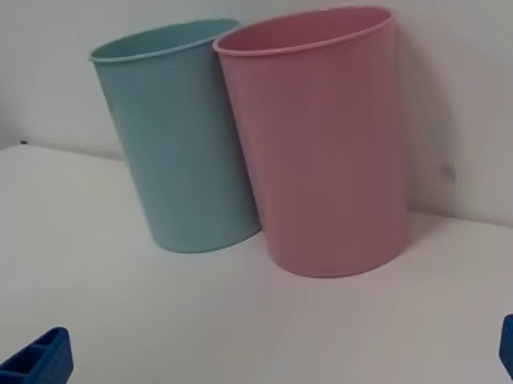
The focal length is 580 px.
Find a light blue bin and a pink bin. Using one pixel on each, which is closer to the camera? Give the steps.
Light blue bin: pixel (170, 106), depth ≈ 55.6 cm
Pink bin: pixel (319, 119), depth ≈ 47.5 cm
Compare the depths: 47.5 < 55.6
Closer to the camera: pink bin
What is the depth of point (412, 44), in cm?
55.6
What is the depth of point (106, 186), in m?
0.849
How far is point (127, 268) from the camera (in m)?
0.625
